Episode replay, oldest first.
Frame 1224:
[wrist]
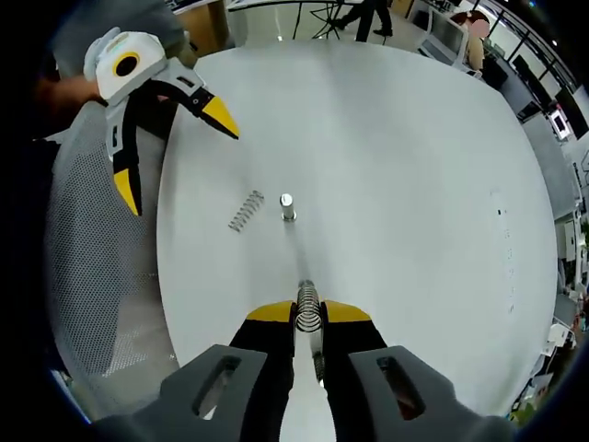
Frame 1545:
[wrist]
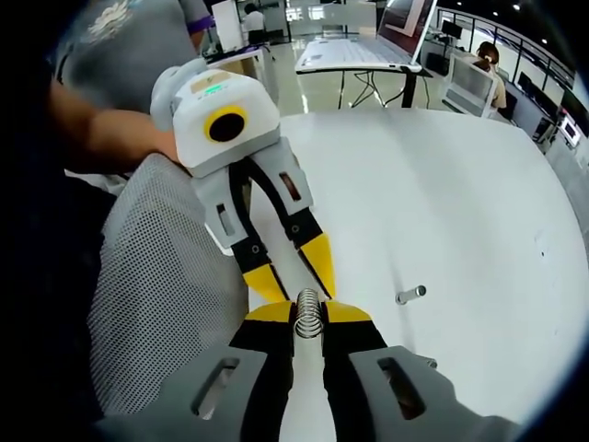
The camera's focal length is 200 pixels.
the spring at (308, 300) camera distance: 5 in
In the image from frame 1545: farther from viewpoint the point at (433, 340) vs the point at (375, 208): the point at (375, 208)
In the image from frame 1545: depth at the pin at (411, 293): 6 in
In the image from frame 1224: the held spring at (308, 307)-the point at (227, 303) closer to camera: the held spring at (308, 307)
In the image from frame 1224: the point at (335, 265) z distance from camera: 8 in
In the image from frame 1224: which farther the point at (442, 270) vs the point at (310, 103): the point at (310, 103)
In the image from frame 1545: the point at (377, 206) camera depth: 11 in
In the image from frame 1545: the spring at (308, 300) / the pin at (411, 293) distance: 5 in
